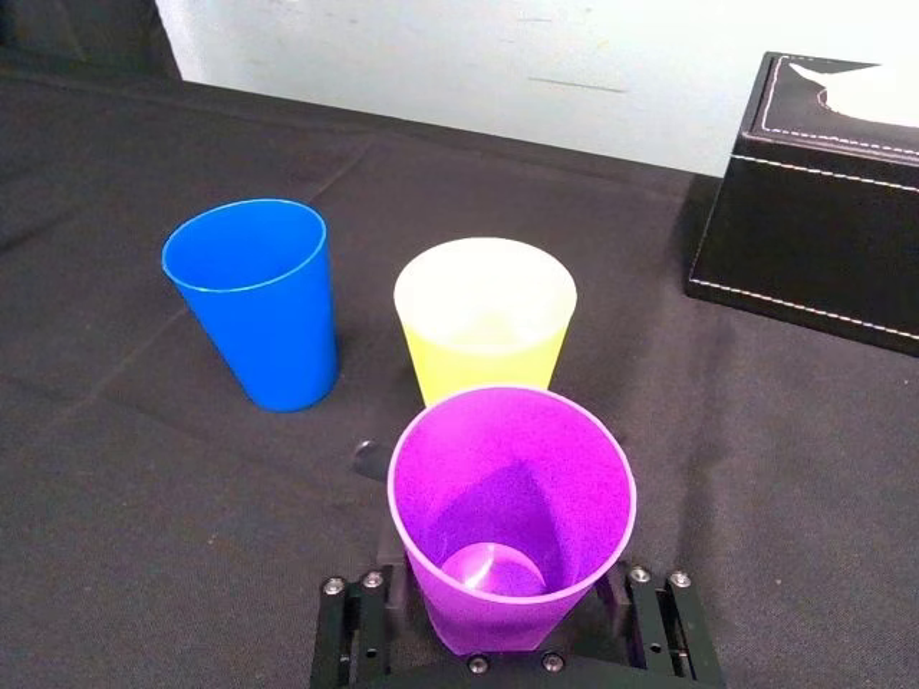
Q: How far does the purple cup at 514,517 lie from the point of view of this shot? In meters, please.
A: 0.190 meters.
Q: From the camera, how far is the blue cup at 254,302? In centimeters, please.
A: 21.1 centimeters.
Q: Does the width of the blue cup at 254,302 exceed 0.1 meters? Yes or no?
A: No.
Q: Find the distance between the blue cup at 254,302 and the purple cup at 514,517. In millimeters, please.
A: 123 millimeters.
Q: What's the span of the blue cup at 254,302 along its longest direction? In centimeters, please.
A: 9.2 centimeters.
